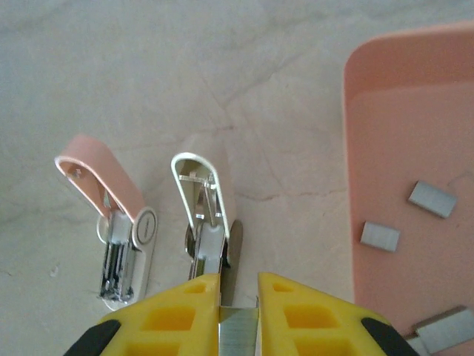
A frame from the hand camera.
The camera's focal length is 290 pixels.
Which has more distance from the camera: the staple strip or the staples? The staples.
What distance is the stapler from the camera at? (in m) About 0.178 metres.
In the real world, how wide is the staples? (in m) About 0.014 metres.
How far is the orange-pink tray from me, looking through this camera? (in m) About 0.169 metres.
